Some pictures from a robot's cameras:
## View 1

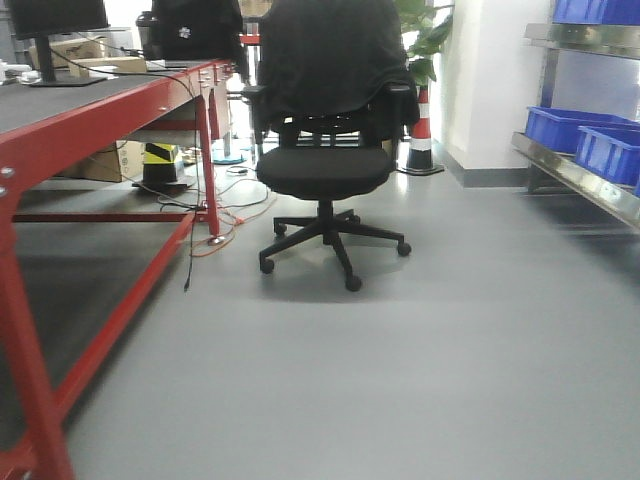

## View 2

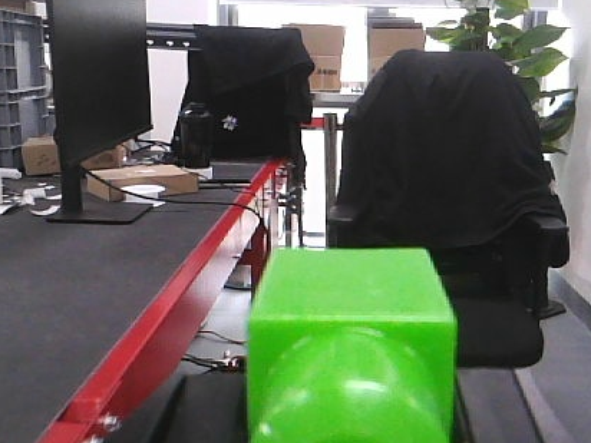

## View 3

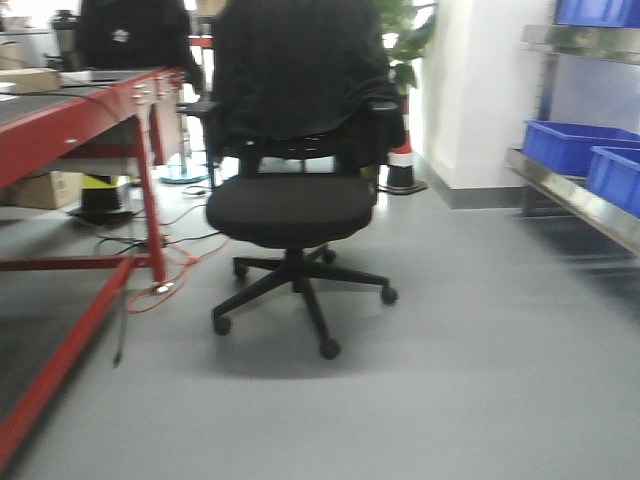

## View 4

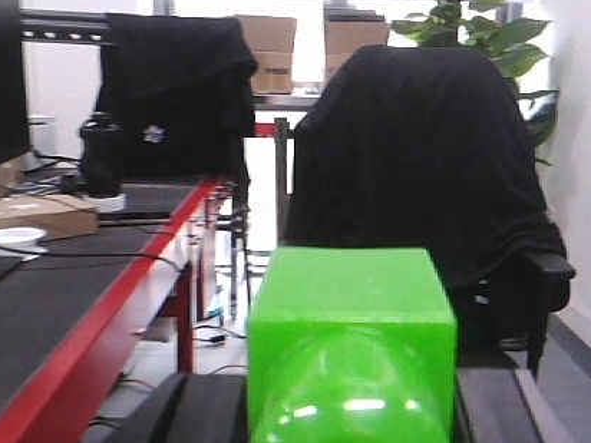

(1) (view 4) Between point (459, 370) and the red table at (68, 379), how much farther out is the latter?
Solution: Around 0.7 metres, I think.
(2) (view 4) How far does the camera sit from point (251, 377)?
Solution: It's about 0.1 metres away.
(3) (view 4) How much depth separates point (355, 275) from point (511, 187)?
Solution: 1.5 metres farther.
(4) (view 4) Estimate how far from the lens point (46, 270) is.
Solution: Roughly 1.1 metres from the viewpoint.
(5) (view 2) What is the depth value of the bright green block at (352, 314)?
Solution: 0.1 metres, roughly.
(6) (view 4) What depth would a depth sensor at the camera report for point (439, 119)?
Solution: Maybe 1.6 metres.
